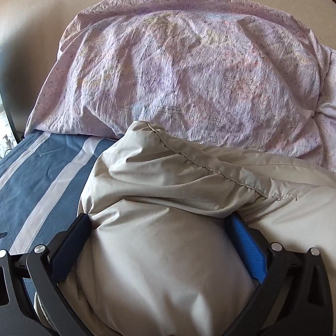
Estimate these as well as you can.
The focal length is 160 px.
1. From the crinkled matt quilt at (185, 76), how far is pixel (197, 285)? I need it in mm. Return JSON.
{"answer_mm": 201}
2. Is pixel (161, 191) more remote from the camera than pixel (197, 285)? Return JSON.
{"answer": true}
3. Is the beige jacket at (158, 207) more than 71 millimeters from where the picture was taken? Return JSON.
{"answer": true}
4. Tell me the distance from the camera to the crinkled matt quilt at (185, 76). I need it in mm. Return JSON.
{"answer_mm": 173}
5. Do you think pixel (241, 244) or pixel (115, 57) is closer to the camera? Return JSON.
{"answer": "pixel (241, 244)"}
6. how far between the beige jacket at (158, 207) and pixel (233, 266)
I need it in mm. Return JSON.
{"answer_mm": 60}
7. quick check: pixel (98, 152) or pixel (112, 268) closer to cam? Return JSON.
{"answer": "pixel (112, 268)"}
